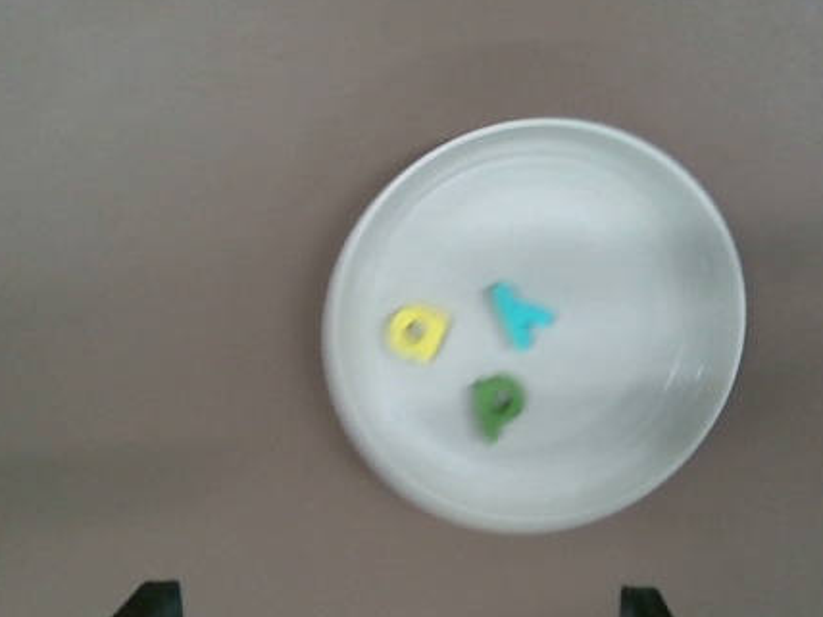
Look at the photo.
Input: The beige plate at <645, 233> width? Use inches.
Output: 7.9in
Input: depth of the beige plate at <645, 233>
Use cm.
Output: 35.6cm
